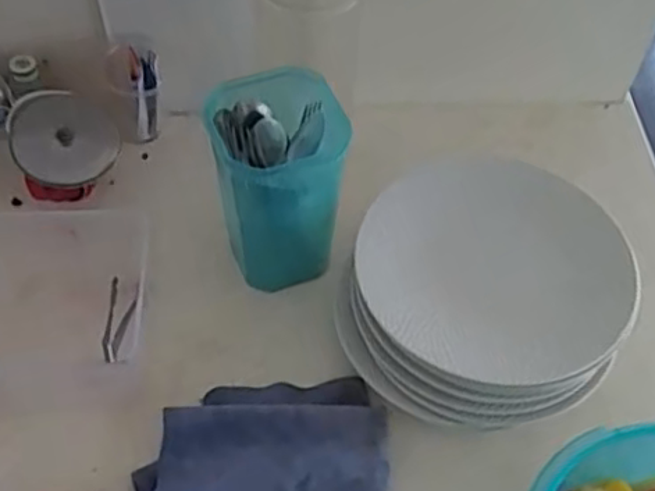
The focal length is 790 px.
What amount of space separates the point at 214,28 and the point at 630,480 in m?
0.526

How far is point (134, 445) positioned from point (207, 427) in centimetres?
6.1

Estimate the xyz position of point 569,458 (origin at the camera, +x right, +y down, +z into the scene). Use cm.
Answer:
(15.6, 13.7, 51.4)

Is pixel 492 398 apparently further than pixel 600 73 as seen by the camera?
No

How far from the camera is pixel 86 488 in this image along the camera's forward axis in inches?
23.45

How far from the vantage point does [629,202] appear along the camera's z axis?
0.750 m

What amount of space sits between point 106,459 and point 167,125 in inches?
14.27

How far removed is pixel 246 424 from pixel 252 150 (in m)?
0.210

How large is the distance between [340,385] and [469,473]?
12.1 centimetres

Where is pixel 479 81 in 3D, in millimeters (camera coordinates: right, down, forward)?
(164, -178, 865)

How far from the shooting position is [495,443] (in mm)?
623

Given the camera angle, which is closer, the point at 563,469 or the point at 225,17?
the point at 563,469

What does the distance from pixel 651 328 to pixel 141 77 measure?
516 millimetres

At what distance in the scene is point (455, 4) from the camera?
794 millimetres

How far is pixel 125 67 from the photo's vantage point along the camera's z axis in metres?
0.759

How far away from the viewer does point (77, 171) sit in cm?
69.1

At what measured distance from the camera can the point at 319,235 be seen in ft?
2.175

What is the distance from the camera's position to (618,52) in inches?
33.33

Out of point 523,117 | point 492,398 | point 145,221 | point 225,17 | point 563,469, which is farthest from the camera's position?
point 523,117

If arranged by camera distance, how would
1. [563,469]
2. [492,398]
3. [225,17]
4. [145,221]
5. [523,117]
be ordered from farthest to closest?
[523,117] > [225,17] > [145,221] > [492,398] > [563,469]

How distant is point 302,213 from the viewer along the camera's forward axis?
0.628 m

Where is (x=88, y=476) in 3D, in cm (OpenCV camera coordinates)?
(-18.2, 17.6, 59.9)
